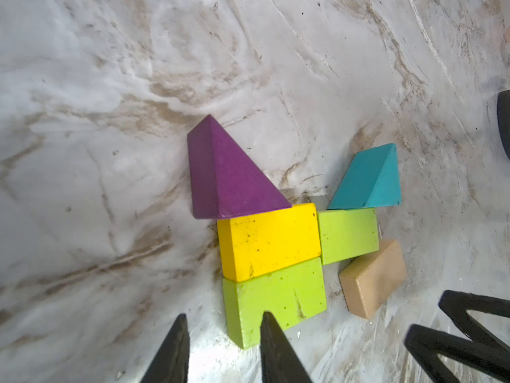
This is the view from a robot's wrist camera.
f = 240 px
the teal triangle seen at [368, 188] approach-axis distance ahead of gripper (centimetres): 7.5
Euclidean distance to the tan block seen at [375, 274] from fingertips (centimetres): 12.7
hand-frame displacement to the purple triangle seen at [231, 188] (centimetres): 0.3 to the right, 4.5 up, 2.6 forward
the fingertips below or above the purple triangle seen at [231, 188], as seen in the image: below
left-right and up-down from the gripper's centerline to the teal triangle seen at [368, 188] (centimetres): 9.4 to the right, 2.1 up
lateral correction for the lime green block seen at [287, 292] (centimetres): 3.4 to the right
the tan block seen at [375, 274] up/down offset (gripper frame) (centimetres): 3.5 down
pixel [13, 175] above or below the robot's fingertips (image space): above
